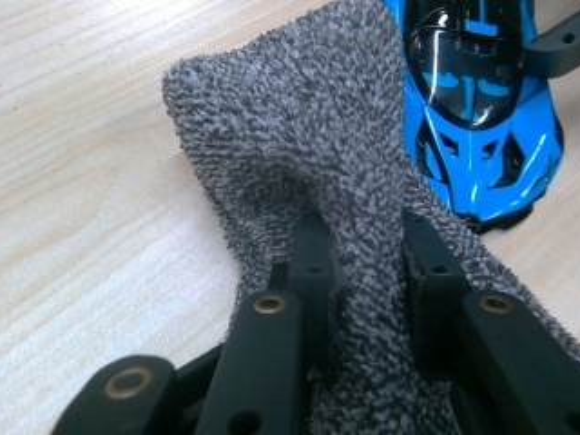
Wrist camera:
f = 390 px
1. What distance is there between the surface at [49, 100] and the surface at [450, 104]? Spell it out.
one hundred thirty-nine millimetres
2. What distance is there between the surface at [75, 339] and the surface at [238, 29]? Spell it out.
one hundred twenty-seven millimetres
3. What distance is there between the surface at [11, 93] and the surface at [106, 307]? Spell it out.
eighty-four millimetres
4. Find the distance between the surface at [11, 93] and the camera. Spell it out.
one hundred forty-four millimetres
